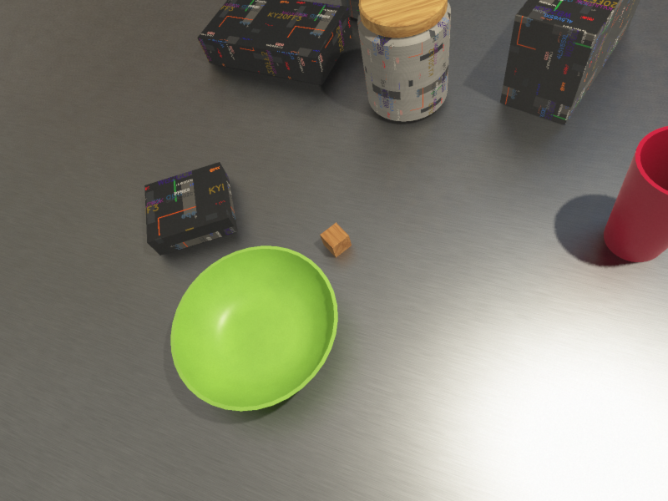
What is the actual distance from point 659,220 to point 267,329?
0.318m

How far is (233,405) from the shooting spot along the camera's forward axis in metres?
0.361

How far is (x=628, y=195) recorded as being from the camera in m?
0.349

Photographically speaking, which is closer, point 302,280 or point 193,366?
point 193,366

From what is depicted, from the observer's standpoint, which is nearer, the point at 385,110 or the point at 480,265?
the point at 480,265

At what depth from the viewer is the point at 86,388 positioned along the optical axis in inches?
16.93

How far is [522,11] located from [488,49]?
13.4 cm

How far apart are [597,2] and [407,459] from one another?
415 mm

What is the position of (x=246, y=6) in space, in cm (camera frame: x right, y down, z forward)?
(-11.2, -31.4, 60.7)

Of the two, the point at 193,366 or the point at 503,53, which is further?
the point at 503,53

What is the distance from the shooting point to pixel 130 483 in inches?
15.07

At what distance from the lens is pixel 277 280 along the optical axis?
435 mm

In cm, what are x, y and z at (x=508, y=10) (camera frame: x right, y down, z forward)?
(21.4, -29.4, 57.8)

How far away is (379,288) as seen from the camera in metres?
0.428

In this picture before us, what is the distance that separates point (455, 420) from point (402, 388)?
47mm

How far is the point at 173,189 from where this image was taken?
492 millimetres

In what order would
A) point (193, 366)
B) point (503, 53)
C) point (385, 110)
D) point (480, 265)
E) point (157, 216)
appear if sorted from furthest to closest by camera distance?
point (503, 53) > point (385, 110) > point (157, 216) > point (480, 265) > point (193, 366)

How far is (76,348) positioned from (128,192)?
0.183 metres

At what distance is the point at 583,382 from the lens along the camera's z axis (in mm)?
361

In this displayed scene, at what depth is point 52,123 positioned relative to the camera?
2.047ft

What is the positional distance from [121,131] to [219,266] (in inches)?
11.24

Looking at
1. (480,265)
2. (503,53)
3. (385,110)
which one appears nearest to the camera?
(480,265)

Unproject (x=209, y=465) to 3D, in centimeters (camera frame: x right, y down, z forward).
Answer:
(-10.0, 17.3, 37.9)
